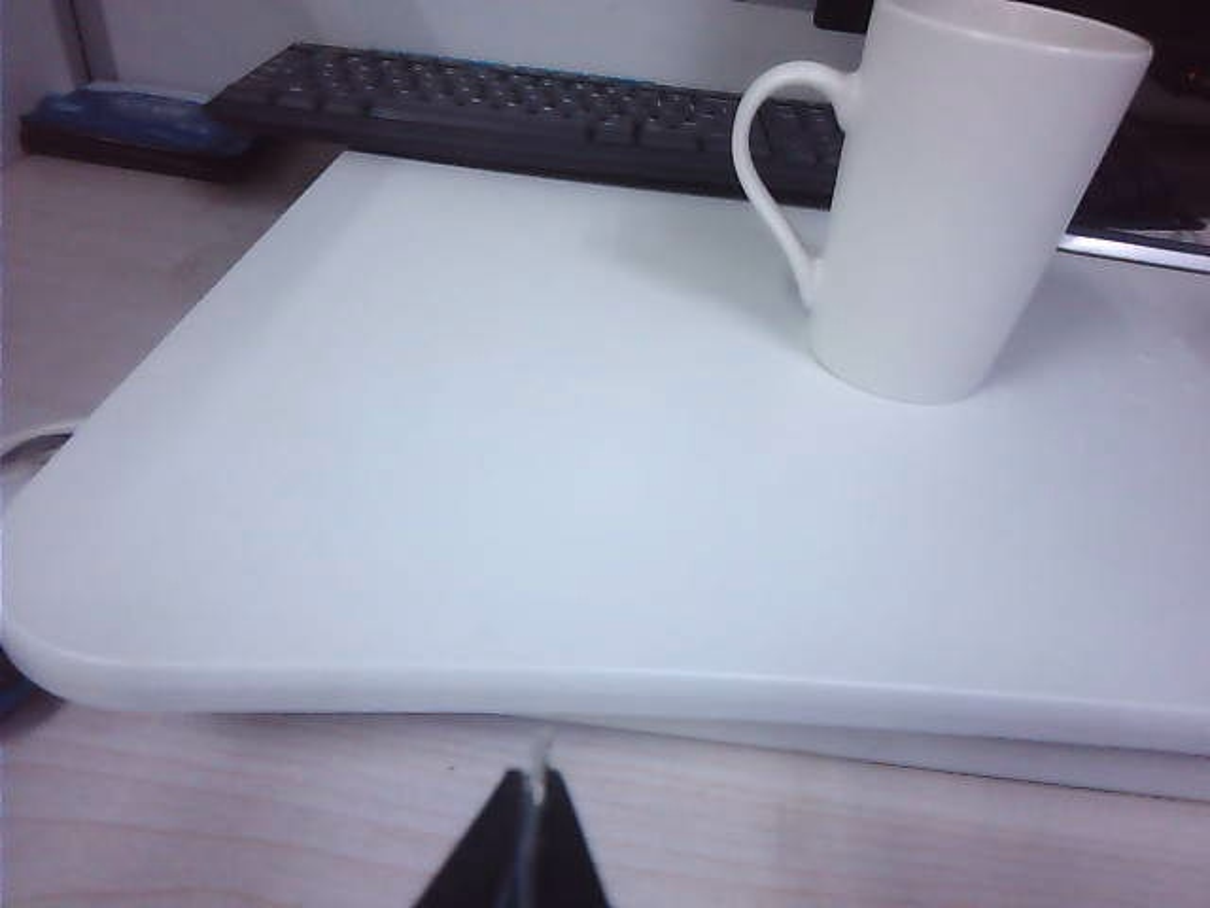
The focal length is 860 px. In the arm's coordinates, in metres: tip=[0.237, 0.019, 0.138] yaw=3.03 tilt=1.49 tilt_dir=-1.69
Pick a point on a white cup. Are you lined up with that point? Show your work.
White cup: pixel (965, 199)
Going straight down, the gripper lands: below the image
Gap right in the image: about 0.112 m
Gap up in the image: about 0.210 m
Image right, in the arm's axes = (cos(yaw), sin(yaw)) = (cos(3.03), sin(3.03)) = (-0.994, 0.111)
Image up, in the arm's axes = (-sin(yaw), cos(yaw)) = (-0.111, -0.994)
Move = gap right * image right + gap up * image up = 0.112 * (-0.994, 0.111) + 0.210 * (-0.111, -0.994) = (-0.135, -0.196) m
New position = tip + move = (0.237, 0.019) + (-0.135, -0.196) = (0.102, -0.177) m
Length of the move = sqrt((-0.135)^2 + (-0.196)^2) = 0.238 m
Lined up (within 0.02 m)? 0.238 >= 0.02, so no
